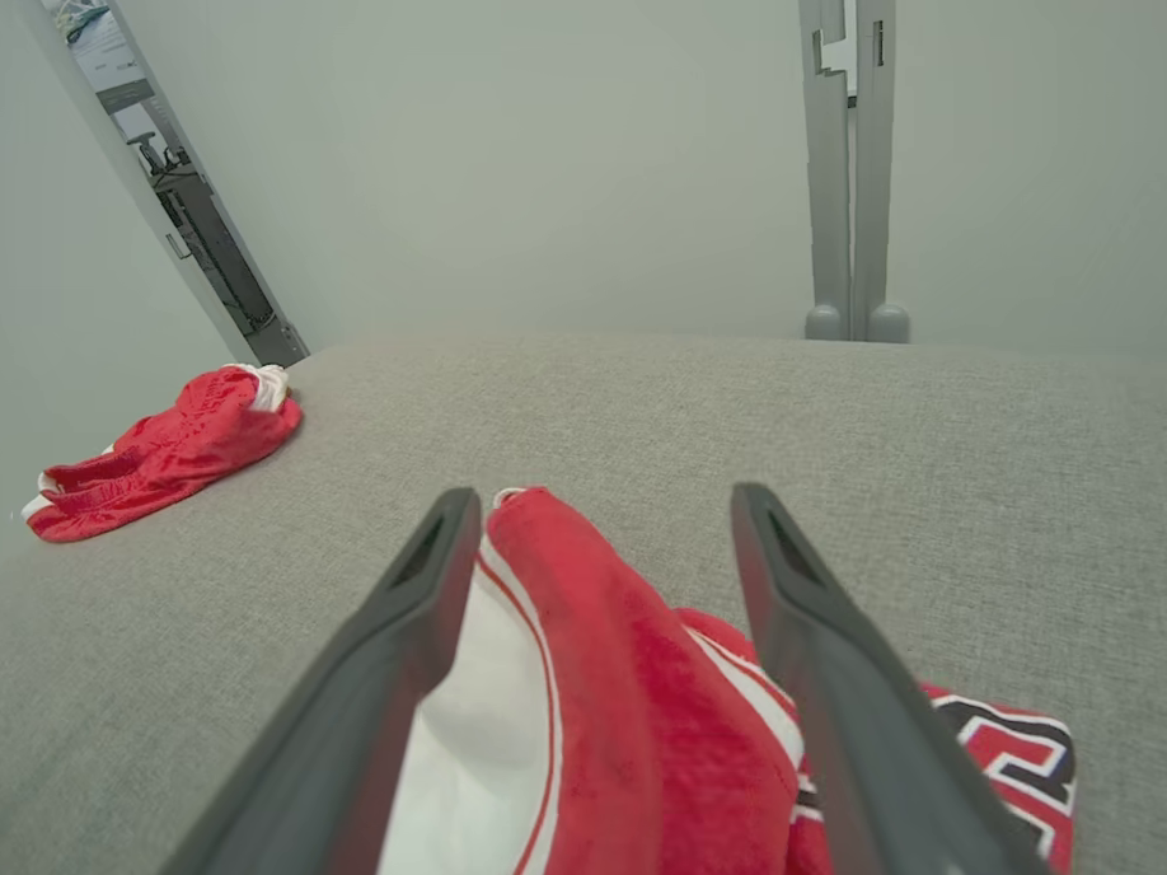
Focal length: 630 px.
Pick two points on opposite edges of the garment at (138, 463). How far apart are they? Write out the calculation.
Actual size ≈ 22.1 cm
Endpoints: (27, 522), (288, 386)
Size in pixels = √((288 − 27)² + (522 − 386)²) = 294 px
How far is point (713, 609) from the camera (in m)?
0.238
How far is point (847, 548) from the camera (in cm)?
24.5
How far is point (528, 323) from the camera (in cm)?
91.9
